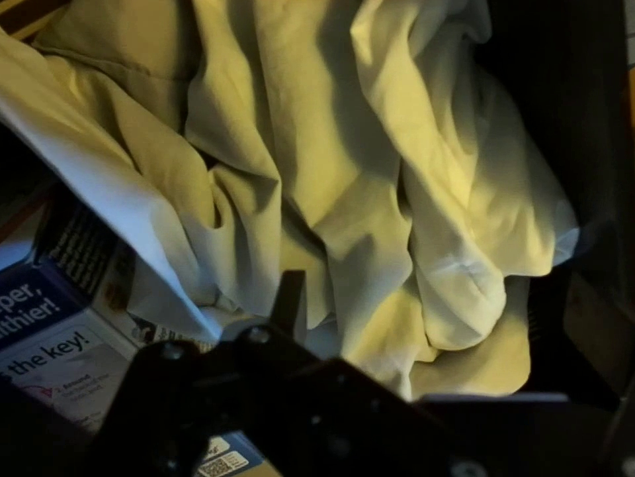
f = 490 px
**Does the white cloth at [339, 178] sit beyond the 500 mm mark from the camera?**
No.

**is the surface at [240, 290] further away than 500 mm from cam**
No.

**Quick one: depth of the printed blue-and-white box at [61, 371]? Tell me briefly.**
Somewhere near 228 mm.

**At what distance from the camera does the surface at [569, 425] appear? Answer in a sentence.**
I'd estimate 87 mm.

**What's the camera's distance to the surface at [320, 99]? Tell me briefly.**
About 208 mm from the camera.

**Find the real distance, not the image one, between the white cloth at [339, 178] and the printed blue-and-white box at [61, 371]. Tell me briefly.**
About 154 mm.

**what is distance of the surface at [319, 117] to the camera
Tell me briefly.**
Approximately 209 mm.

